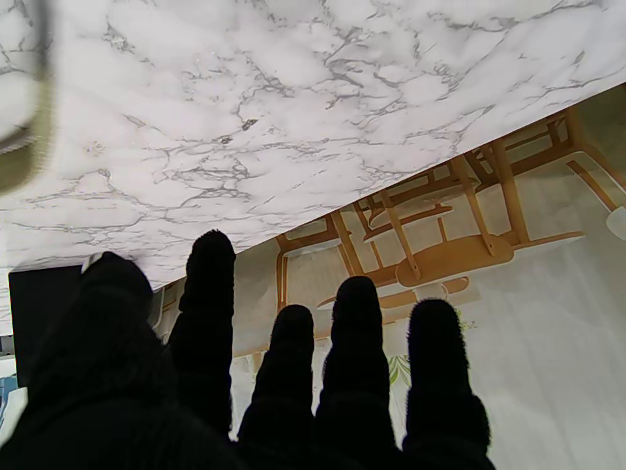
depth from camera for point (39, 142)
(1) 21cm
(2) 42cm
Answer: (1) 21cm
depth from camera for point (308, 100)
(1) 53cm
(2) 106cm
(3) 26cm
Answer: (3) 26cm
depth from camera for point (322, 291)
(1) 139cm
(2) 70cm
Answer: (2) 70cm
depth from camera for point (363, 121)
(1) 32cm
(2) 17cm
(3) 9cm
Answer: (1) 32cm
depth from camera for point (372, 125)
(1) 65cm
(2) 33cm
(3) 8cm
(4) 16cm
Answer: (2) 33cm
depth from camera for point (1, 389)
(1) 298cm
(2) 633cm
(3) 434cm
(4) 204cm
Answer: (4) 204cm
